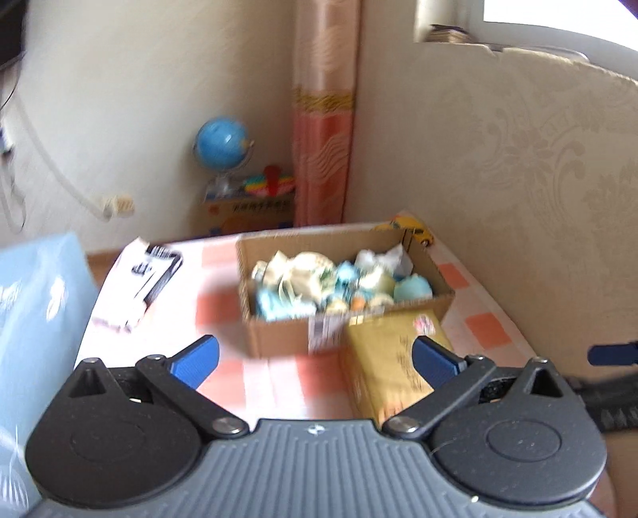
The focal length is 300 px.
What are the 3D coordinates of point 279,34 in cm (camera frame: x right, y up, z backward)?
(-13.9, 90.8, -88.3)

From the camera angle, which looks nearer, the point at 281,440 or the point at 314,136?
the point at 281,440

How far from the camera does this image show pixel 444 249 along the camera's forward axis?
1.609ft

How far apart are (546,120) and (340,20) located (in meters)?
0.63

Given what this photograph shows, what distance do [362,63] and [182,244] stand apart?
2.221 feet

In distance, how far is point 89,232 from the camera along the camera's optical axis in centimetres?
112.4

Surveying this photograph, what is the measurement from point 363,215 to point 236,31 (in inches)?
34.09

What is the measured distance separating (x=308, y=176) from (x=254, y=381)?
708 millimetres

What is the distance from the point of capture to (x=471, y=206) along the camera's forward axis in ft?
1.39

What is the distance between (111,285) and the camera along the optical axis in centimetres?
34.8

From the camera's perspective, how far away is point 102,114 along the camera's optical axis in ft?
2.78

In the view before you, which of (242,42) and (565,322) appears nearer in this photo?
(565,322)

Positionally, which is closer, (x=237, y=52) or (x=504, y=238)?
(x=504, y=238)

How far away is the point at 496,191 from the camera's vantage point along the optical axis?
1.207 feet

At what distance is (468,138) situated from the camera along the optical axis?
400 millimetres

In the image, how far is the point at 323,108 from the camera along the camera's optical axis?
2.439 feet

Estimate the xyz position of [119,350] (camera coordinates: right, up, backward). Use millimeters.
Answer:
(-236, -99, -290)
